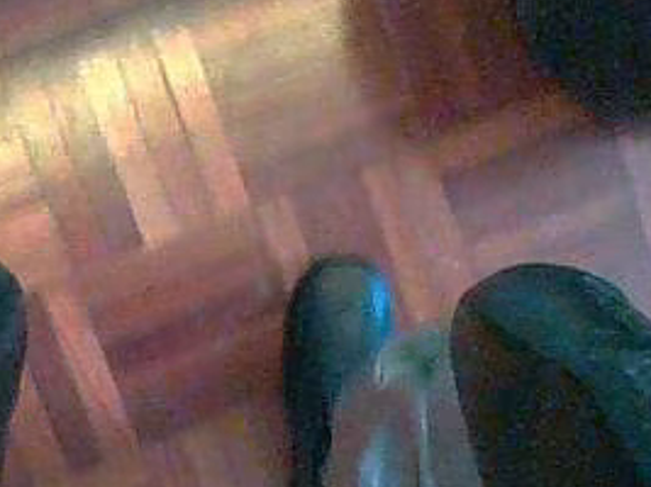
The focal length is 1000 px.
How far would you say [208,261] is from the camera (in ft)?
2.088

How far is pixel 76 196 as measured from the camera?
619 mm

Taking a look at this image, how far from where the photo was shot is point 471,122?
2.174 feet

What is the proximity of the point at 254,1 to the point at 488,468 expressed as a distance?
56.2cm

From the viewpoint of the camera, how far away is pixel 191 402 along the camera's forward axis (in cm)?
63.5

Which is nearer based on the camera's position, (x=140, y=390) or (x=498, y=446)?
(x=498, y=446)

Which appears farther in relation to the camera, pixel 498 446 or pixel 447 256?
pixel 447 256

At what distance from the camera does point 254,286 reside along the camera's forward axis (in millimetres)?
643

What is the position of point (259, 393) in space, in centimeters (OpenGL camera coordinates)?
(-4.4, -9.8, -64.5)

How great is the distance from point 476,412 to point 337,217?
0.551 metres

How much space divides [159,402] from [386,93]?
9.76 inches

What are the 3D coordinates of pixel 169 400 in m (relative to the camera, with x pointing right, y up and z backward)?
(-0.102, -0.102, -0.631)

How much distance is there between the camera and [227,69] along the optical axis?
0.631 m

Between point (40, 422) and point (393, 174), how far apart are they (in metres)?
0.280

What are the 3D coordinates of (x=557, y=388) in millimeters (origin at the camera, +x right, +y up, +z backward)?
(18, -12, -83)

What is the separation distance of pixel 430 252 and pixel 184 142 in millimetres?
176

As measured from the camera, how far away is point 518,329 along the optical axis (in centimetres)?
9.2

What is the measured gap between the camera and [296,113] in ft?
2.111

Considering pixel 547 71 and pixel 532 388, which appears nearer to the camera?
pixel 532 388

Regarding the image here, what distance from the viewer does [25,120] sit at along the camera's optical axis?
0.602 metres

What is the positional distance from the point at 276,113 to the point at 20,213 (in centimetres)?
17.7
